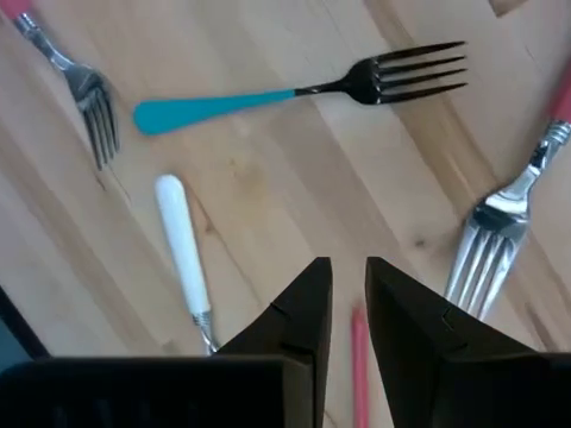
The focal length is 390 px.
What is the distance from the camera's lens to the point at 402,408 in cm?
7.7

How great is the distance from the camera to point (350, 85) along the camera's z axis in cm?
18.2

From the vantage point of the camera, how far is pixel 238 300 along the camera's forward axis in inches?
9.27

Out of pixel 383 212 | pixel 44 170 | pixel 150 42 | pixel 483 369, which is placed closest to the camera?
pixel 483 369

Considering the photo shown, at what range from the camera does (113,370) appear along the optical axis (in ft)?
0.116

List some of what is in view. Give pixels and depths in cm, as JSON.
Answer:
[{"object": "teal fork", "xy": [297, 95], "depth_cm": 19.2}, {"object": "red fork", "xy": [559, 143], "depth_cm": 15.4}]

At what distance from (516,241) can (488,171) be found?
0.035 m

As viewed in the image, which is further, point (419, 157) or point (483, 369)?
point (419, 157)

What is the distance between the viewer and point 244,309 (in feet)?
0.774

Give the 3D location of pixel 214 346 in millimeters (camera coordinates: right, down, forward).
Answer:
(-44, 83, 249)

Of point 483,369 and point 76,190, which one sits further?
point 76,190

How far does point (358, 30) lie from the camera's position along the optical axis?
17.6cm

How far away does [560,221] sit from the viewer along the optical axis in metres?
0.165

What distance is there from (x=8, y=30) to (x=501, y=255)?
11.95 inches

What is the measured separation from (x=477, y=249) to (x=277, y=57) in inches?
5.31

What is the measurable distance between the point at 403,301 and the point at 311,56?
0.145m

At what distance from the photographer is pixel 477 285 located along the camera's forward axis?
0.182 m

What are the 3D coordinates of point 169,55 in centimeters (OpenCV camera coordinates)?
(-6.1, -8.5, 21.2)
